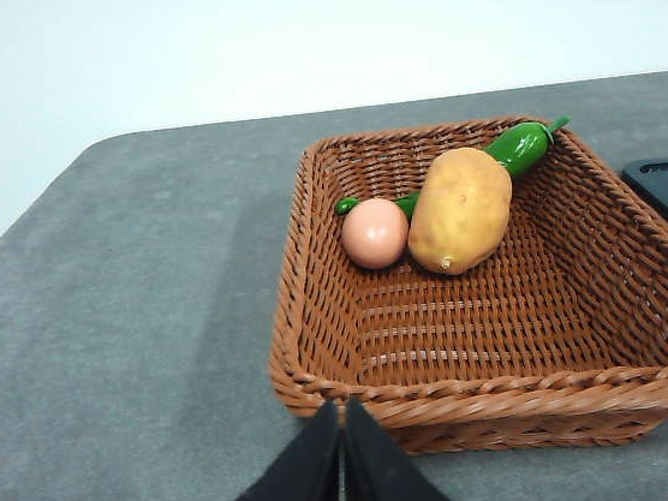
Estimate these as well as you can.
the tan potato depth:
30.9 centimeters
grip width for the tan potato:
5.3 centimeters
